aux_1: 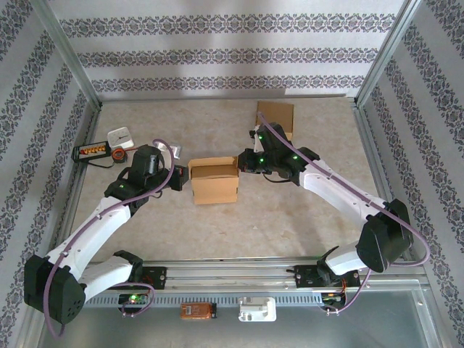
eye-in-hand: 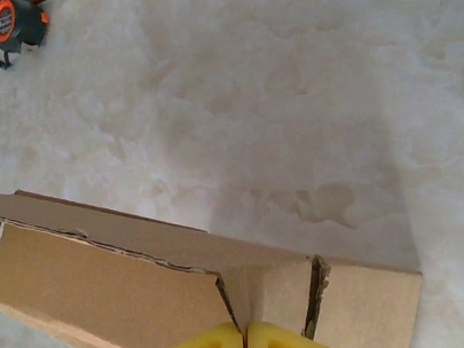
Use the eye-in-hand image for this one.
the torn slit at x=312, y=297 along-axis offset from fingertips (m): 0.046
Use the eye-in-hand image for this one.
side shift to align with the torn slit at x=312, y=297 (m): 0.022 right
